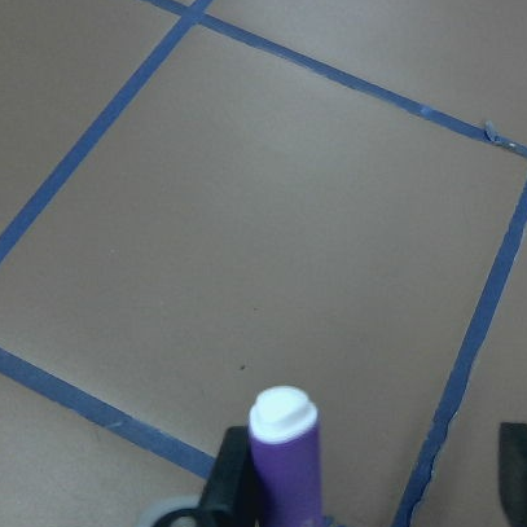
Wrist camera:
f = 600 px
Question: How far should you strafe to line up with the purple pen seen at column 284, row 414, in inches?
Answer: Looks like 0.9 inches left.

